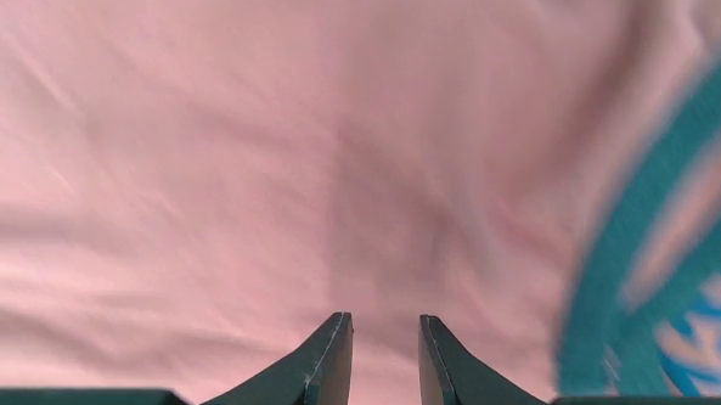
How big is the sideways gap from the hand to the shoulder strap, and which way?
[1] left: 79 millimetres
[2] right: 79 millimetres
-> 2
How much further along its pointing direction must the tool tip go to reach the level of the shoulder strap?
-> 11 millimetres
